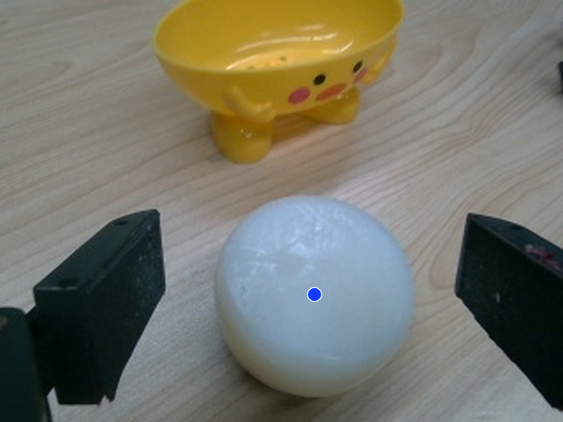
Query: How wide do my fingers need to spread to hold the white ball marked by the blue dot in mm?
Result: 61 mm
